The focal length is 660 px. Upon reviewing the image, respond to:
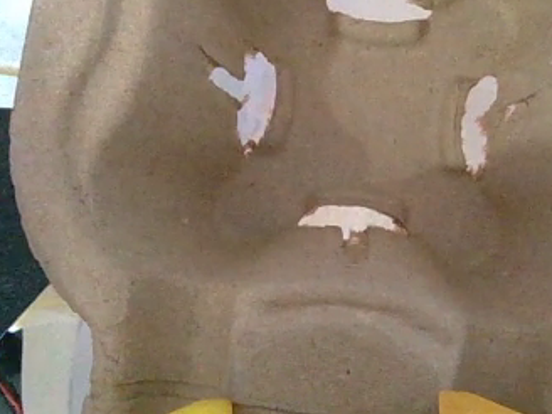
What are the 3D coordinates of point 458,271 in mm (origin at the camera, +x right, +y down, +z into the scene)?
(35, 12, 124)

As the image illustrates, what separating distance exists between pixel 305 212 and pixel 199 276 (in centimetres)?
4.0

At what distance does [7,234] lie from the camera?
5.78 inches

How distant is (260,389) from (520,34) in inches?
3.23

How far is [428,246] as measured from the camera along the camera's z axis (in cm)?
13.2

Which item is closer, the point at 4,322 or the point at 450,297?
the point at 450,297

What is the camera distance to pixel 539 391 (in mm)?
91

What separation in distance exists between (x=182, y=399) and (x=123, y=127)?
0.04m

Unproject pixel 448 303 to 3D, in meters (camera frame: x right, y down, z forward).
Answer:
(0.026, 0.015, 0.099)

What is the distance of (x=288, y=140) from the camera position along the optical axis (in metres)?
0.14

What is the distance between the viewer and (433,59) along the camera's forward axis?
13.6cm

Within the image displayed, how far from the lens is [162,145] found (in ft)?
0.37

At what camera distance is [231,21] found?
0.13 meters

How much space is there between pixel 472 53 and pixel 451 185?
2.8 cm

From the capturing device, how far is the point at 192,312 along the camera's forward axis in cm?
9.7

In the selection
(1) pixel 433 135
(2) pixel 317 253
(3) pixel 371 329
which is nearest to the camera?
(3) pixel 371 329

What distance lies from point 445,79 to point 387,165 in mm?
22

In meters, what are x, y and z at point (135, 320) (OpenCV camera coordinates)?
(-0.020, 0.016, 0.098)

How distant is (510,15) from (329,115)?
4.1cm

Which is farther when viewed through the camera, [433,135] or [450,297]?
[433,135]

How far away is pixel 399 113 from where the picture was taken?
0.449 feet

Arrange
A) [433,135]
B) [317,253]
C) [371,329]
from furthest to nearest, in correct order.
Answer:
[433,135] > [317,253] > [371,329]

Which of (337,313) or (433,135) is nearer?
(337,313)
